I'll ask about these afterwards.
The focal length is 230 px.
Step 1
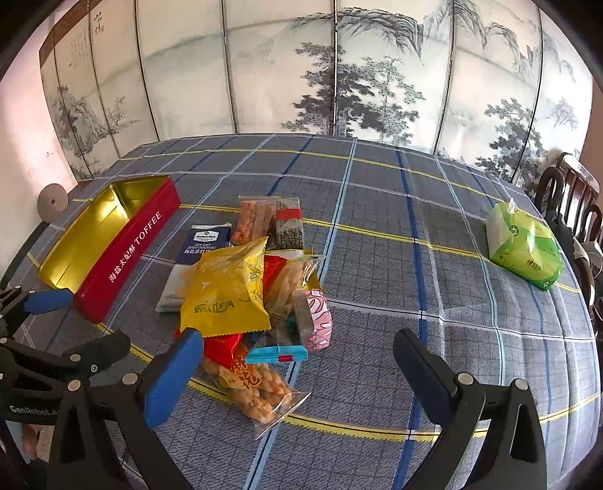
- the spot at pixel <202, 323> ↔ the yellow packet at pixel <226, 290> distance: 31 mm
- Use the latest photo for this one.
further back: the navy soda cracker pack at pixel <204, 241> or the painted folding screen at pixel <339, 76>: the painted folding screen
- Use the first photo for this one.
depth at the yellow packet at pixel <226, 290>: 164 mm
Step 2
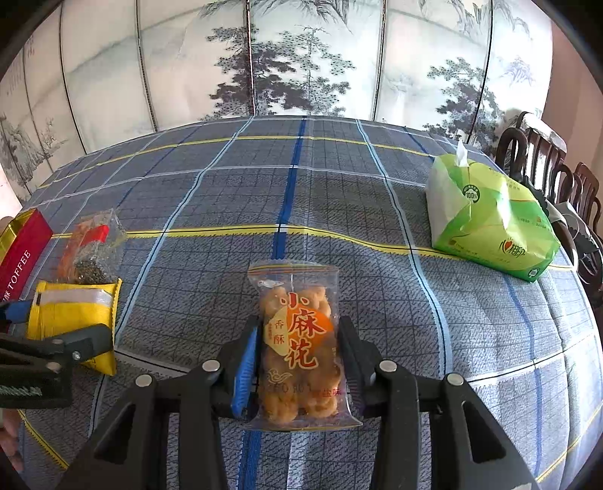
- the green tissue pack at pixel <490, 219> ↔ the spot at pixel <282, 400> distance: 181 mm
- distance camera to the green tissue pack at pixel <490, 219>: 127 mm
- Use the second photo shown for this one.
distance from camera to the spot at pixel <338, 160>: 260 mm
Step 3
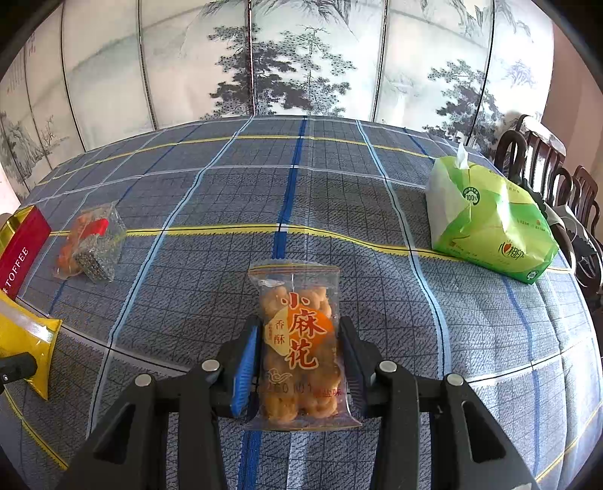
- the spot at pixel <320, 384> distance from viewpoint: 90 mm
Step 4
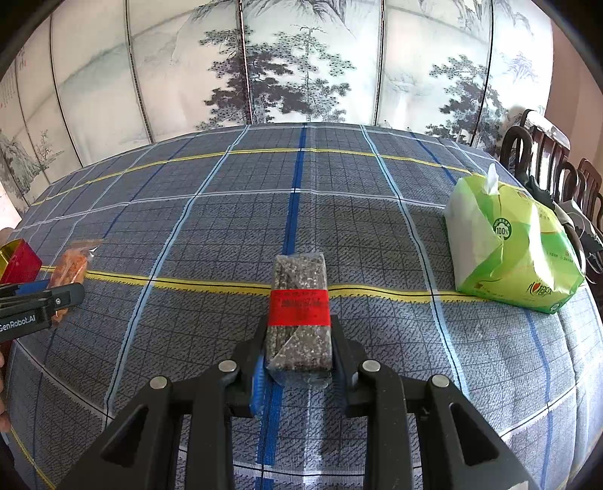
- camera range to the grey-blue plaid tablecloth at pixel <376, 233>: 177 mm
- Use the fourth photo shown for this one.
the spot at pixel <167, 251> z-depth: 172 mm
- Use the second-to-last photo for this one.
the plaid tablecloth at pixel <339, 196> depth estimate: 210 mm
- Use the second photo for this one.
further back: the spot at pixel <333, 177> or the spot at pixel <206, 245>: the spot at pixel <333, 177>
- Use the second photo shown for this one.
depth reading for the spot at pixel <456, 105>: 657 mm
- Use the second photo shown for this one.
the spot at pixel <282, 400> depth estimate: 86 mm
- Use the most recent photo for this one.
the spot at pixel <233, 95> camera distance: 667 mm
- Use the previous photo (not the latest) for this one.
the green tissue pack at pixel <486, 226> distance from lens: 131 mm
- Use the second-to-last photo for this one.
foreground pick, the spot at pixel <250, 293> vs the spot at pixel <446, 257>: the spot at pixel <250, 293>
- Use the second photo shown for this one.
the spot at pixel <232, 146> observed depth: 297 mm
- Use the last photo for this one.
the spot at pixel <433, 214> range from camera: 194 mm
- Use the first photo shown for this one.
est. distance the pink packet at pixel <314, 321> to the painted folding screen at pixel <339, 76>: 961 mm
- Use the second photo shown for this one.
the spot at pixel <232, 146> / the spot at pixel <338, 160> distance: 154 mm
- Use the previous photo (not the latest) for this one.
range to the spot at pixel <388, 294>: 140 mm
